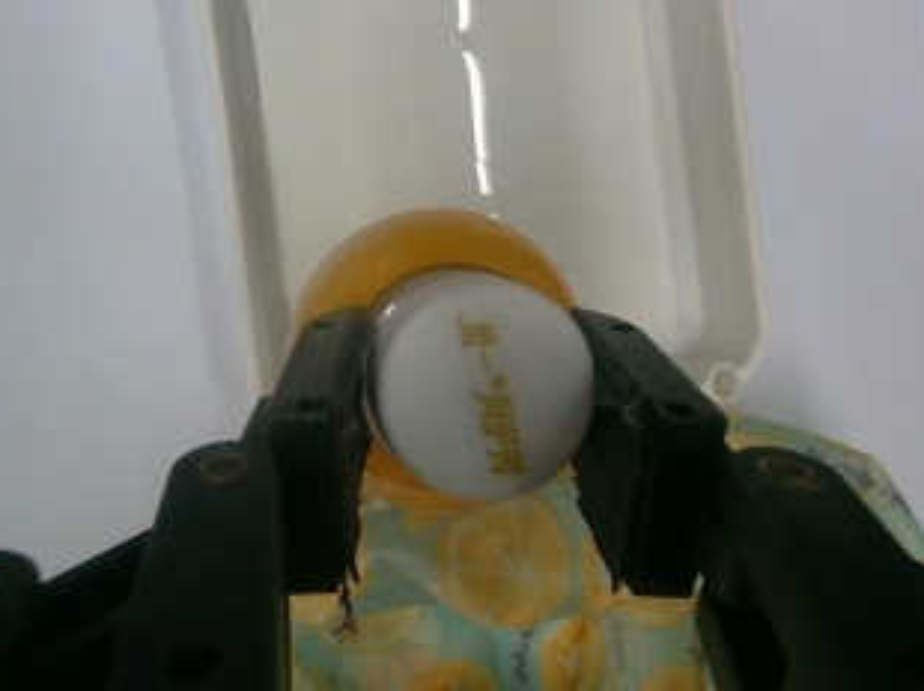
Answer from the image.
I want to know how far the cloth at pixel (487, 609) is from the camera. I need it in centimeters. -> 19.2cm
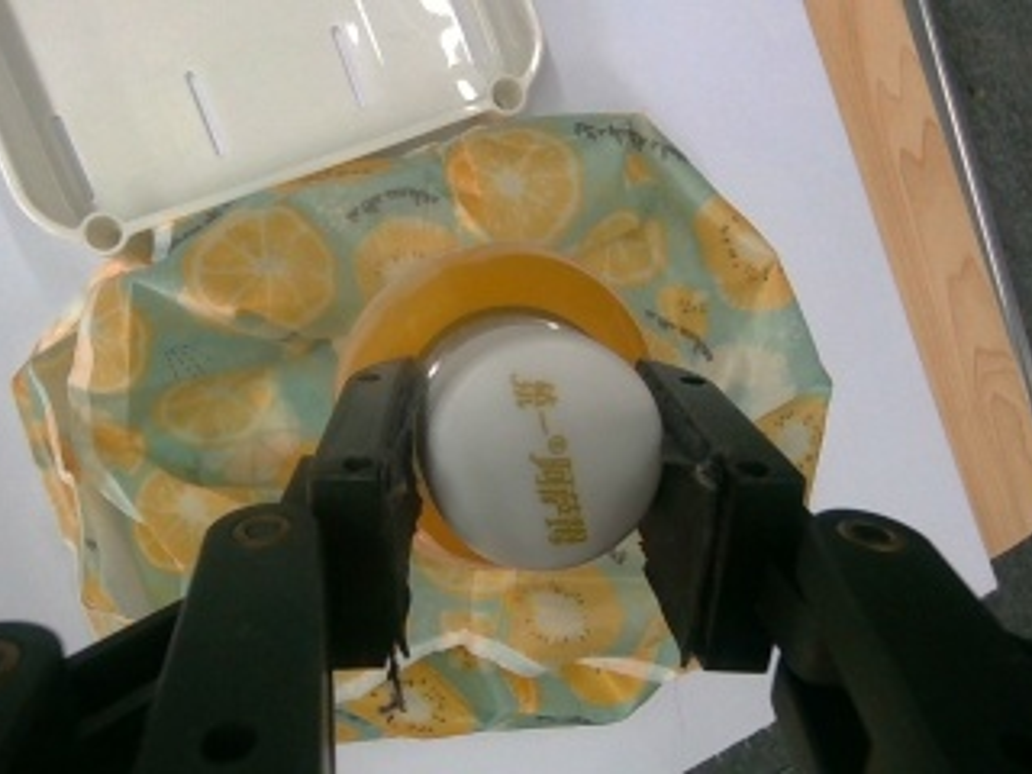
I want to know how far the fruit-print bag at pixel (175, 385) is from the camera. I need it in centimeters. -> 26.2cm
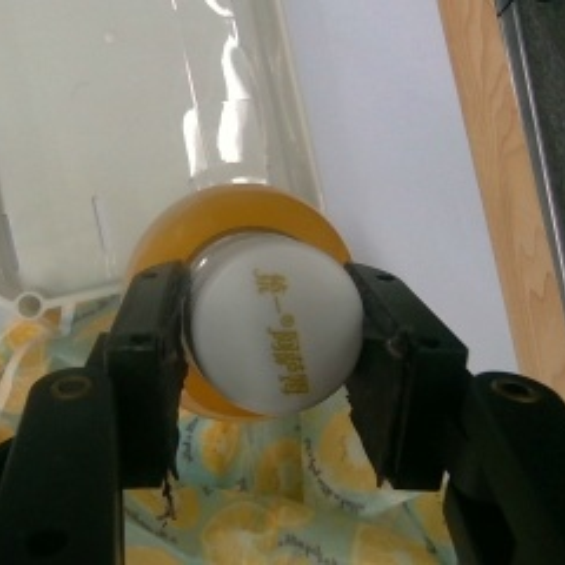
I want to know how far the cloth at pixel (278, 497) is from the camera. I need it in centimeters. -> 29.3cm
